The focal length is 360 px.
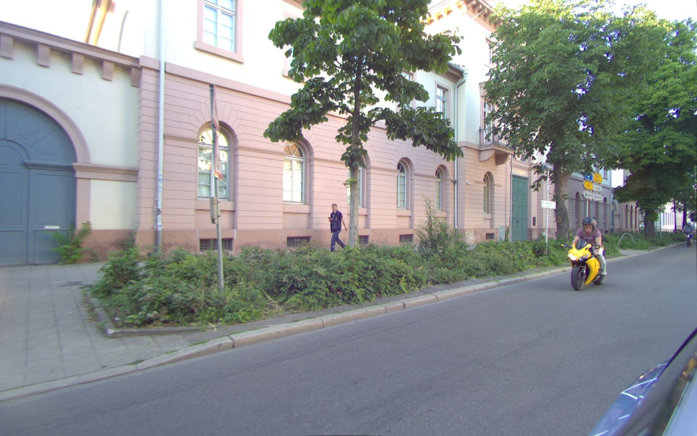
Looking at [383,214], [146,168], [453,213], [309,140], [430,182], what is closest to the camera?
[146,168]

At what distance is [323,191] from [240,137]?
3.79 metres

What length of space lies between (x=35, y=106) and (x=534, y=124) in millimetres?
15594

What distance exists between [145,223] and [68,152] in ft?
8.34

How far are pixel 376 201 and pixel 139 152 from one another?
940cm

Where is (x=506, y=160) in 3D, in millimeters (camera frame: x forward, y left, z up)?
(21762, -9844, 3120)

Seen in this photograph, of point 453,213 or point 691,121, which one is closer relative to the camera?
point 453,213

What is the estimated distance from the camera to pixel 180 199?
35.0 feet

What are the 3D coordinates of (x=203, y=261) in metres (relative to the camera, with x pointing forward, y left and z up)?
(6.08, 2.36, -0.78)

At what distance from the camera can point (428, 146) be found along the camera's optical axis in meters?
8.23

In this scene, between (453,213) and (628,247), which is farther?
(628,247)

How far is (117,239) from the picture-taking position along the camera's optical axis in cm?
992

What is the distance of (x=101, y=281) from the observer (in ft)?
21.1

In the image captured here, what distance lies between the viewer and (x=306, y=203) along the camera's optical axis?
13.9 meters

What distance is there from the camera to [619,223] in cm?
4405

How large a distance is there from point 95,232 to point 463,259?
32.4ft

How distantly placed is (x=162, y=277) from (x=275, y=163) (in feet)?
22.4

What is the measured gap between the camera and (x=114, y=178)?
9928 mm

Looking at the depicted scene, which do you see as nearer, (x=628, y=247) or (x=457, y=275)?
(x=457, y=275)

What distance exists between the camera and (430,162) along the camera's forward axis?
60.8ft

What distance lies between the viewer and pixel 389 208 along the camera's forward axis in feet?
54.2

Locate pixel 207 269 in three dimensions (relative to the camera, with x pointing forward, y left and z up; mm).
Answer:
(6544, 2473, -979)

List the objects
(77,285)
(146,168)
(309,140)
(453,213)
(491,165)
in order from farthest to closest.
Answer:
(491,165) > (453,213) > (309,140) > (146,168) > (77,285)
